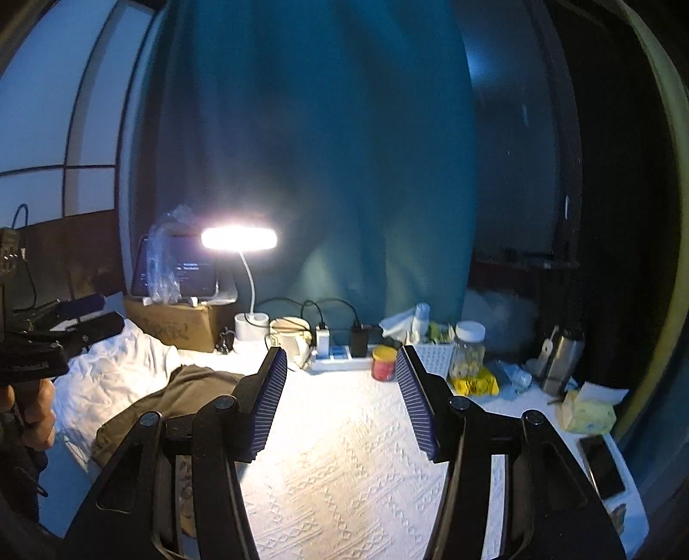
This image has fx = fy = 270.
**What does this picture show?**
A black two-jawed gripper reaches over a white-covered table with a lit lamp, chargers, a jar, a tumbler and a phone on it, in front of a teal curtain.

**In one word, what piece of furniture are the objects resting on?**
Table

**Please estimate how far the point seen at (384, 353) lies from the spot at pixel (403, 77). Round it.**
22 inches.

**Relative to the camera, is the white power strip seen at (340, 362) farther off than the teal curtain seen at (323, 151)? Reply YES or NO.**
YES.

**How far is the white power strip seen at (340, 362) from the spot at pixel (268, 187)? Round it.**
17 inches.

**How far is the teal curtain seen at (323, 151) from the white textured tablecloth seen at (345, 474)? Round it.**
23 inches.

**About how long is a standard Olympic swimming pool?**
An Olympic swimming pool is 50 metres long.

